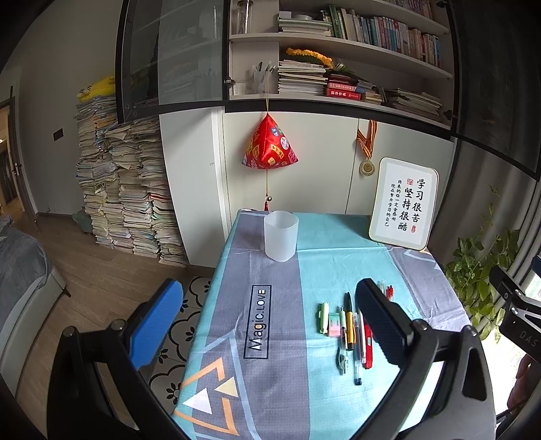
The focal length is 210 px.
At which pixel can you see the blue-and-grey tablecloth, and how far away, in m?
(277,325), 0.337 m

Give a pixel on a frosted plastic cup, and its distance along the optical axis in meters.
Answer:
[280, 236], 0.441 meters

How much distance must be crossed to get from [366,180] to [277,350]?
2.466 ft

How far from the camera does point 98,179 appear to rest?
0.946 meters

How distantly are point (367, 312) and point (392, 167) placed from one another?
54.3 cm

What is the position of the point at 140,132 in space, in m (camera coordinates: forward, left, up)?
(0.768, 0.621, 0.415)

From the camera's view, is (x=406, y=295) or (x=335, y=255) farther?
(x=335, y=255)

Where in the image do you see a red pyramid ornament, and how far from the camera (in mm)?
(269, 144), 643 mm

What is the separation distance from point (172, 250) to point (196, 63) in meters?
1.007

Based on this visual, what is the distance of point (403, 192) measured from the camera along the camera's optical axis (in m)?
0.499

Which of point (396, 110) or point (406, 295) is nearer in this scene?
point (406, 295)

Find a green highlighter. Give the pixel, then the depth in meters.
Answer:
[324, 316], 0.339 meters

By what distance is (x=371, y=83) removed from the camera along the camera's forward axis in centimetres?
73.7

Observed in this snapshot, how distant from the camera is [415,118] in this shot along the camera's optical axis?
0.644 meters

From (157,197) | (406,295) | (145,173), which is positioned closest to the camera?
(406,295)

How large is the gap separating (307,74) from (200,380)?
3.127 feet

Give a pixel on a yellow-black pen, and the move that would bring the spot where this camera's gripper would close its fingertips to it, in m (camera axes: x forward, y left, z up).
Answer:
[349,321], offset (0.199, -0.141, -0.149)

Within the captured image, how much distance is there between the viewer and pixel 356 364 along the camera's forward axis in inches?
10.21

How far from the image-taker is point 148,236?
3.666ft

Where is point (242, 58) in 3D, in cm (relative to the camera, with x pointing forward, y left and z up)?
(65.6, 12.0, 67.0)

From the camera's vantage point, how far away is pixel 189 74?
445mm

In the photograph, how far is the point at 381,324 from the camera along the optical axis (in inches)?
2.97
